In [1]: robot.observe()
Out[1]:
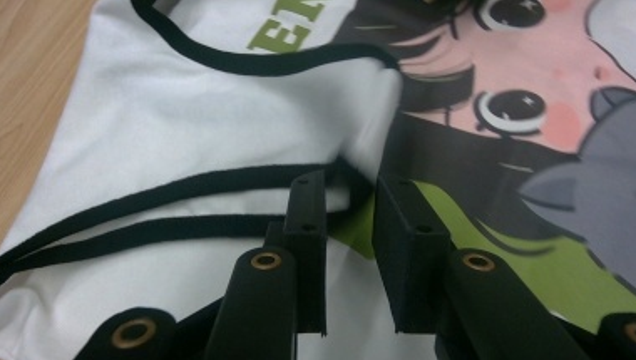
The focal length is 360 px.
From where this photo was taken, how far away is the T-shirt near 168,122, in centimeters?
14.9cm
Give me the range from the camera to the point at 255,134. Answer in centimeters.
13.4cm
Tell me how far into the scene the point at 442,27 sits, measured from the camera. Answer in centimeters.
14.6cm
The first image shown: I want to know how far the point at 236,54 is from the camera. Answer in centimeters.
16.1cm
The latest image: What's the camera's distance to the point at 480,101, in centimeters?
13.1cm
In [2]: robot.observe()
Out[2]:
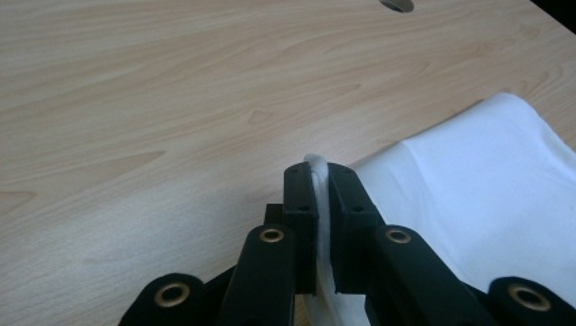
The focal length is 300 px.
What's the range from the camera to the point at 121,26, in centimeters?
24.6cm
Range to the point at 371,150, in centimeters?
23.1cm
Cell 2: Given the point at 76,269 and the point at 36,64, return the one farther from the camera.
The point at 36,64
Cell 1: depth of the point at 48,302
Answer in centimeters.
12.3cm
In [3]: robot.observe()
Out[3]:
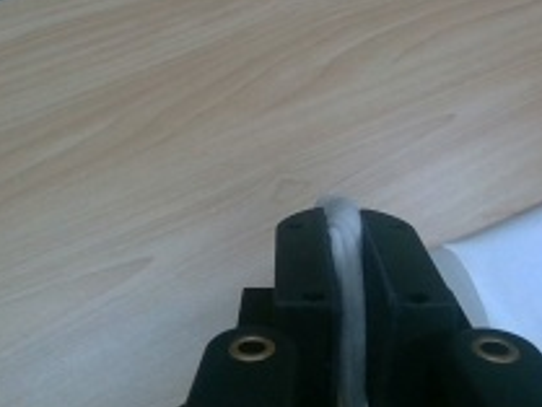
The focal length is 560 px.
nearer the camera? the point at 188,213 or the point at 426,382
The point at 426,382
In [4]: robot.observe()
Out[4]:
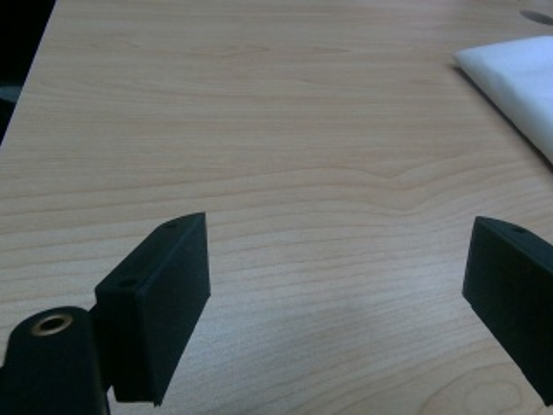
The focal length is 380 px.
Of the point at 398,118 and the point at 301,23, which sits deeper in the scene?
The point at 301,23
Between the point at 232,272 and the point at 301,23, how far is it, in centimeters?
28.3cm
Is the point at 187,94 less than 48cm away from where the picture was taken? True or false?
True
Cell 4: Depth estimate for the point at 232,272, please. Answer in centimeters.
16.0cm
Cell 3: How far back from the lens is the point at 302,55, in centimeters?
32.2cm
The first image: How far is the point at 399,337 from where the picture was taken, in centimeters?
11.0cm
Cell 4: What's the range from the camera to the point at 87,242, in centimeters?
16.4cm
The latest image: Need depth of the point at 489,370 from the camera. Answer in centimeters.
13.9cm
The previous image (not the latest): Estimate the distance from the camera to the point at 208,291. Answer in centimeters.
25.0cm
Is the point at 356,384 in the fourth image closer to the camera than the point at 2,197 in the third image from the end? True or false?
True
